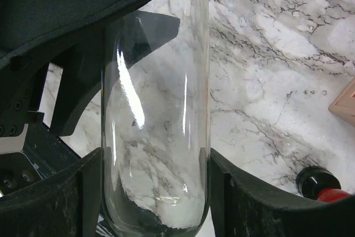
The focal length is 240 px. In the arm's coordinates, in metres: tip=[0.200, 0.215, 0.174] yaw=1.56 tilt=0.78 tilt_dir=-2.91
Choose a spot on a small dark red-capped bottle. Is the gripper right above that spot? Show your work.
Small dark red-capped bottle: pixel (323, 187)
Going straight down, the gripper lands at: (156, 152)
Offset right in the picture ≈ 0.146 m
Offset up in the picture ≈ -0.065 m
Picture right, in the arm's axes = (cos(yaw), sin(yaw)) = (cos(1.56), sin(1.56)) = (0.011, 1.000)
Picture up, in the arm's axes = (-sin(yaw), cos(yaw)) = (-1.000, 0.011)
Move = offset right * picture right + offset up * picture up = 0.146 * (0.011, 1.000) + (-0.065) * (-1.000, 0.011) = (0.067, 0.145) m
New position = tip + move = (0.200, 0.215) + (0.067, 0.145) = (0.267, 0.360) m
Length of the move = sqrt(0.067^2 + 0.145^2) = 0.160 m
Lined up (within 0.02 m)? 0.160 >= 0.02, so no
